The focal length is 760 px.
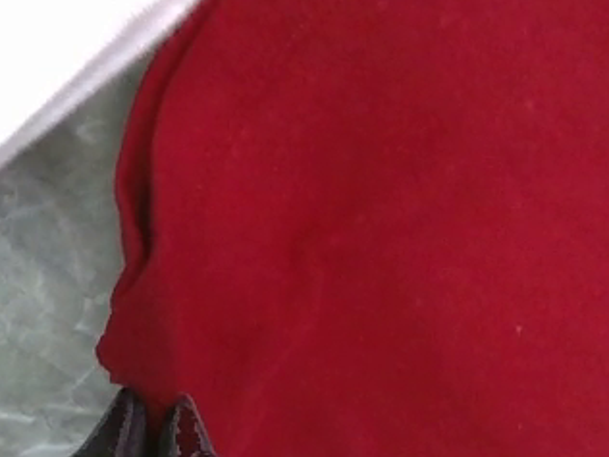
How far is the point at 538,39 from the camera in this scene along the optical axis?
0.219m

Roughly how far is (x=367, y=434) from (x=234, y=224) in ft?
0.244

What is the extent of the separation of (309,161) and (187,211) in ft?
0.120

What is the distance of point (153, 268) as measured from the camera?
0.179m

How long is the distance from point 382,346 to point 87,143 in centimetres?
9.9

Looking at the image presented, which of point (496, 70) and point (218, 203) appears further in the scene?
point (496, 70)

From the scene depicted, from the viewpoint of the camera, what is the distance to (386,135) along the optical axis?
0.691 feet

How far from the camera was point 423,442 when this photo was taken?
0.738ft

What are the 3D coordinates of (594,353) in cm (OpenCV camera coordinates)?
(8.7, 3.9, 24.1)

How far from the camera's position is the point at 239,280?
19.7cm

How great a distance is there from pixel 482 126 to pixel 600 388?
9.1 centimetres

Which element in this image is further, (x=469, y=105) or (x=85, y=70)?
(x=469, y=105)

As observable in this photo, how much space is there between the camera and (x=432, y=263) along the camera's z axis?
0.219m

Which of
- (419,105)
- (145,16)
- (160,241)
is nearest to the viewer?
(145,16)

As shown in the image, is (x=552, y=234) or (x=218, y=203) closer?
(x=218, y=203)

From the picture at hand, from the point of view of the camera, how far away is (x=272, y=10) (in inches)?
7.74

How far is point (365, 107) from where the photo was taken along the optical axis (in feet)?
0.681

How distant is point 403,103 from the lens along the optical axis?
0.692 feet

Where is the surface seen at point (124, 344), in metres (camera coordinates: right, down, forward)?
(-0.041, 0.026, 0.169)

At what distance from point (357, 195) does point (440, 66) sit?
40 mm

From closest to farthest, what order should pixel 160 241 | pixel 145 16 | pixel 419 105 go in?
pixel 145 16, pixel 160 241, pixel 419 105

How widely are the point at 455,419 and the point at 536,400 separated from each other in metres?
0.027

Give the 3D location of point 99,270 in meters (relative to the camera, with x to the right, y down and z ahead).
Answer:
(-0.053, 0.011, 0.189)
